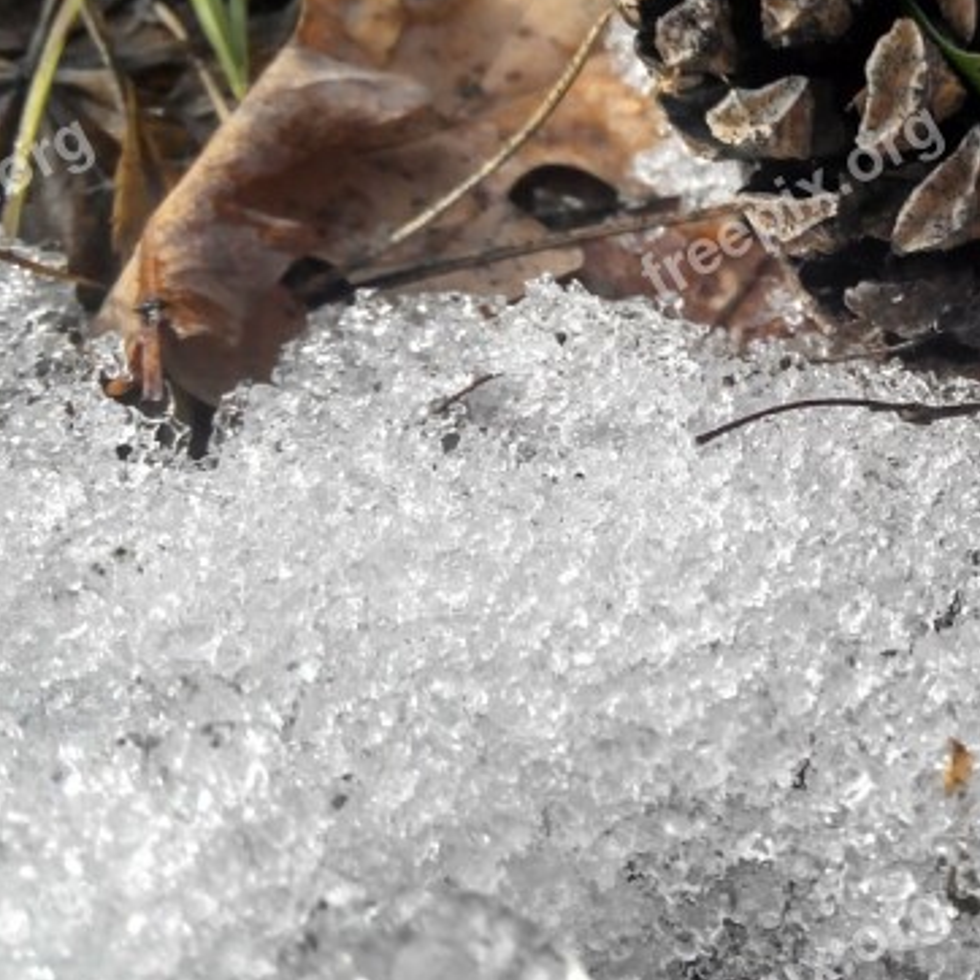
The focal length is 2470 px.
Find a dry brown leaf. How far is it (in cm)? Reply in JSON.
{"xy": [374, 155], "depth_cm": 21.7}
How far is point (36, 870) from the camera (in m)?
0.174
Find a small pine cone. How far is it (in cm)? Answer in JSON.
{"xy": [935, 142], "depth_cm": 18.3}
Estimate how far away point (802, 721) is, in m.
0.180
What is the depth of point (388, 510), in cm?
18.9
